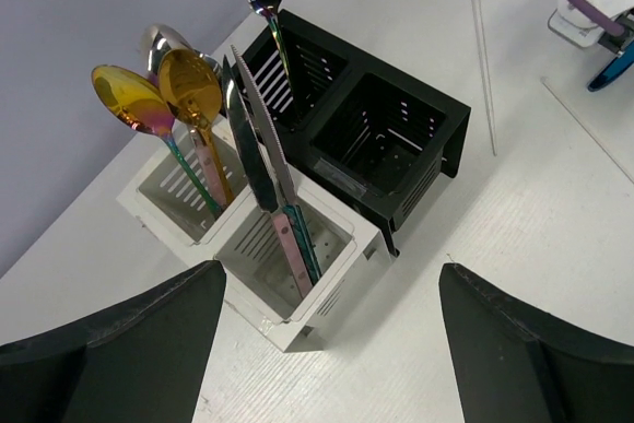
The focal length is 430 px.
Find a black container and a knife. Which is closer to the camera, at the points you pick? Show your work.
Black container: at (373, 133), depth: about 41.8 cm
Knife: at (263, 120), depth: about 28.3 cm
Comparison: 28.3 < 41.8
Closer to the camera: knife
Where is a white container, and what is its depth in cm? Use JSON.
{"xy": [159, 197], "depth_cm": 35.9}
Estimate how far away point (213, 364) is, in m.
0.420
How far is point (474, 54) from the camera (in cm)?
47.2
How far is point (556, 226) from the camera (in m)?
0.405
